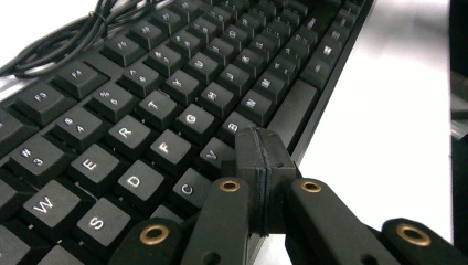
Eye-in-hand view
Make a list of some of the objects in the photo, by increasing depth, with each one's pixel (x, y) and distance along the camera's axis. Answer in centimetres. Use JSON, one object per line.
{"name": "black computer keyboard", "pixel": [140, 125], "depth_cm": 10.7}
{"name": "coiled black cable", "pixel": [41, 57], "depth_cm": 13.9}

